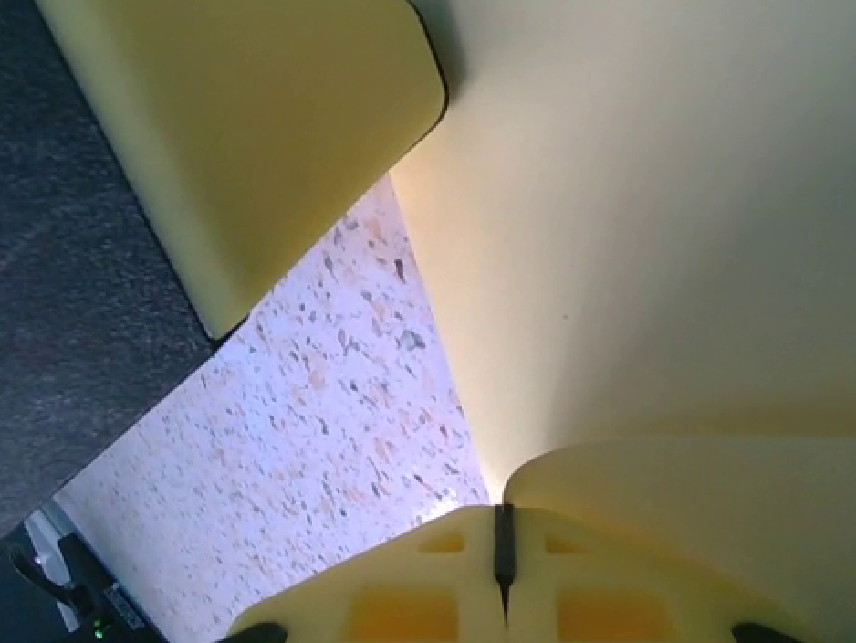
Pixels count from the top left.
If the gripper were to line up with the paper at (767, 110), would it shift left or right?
Right, no doubt.
